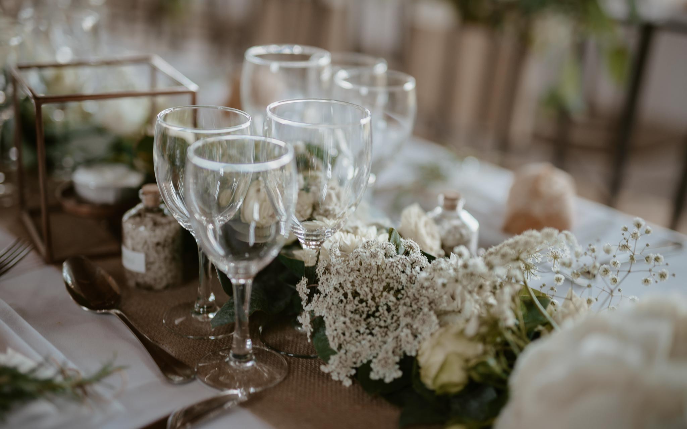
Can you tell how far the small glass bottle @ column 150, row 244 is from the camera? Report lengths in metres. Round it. 0.64 m
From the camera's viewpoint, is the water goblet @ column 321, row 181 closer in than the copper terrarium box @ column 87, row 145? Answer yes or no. yes
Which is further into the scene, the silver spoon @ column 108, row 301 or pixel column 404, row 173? pixel column 404, row 173
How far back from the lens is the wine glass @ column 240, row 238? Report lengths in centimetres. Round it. 50 cm
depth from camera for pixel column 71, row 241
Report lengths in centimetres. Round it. 73 cm
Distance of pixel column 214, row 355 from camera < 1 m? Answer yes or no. yes
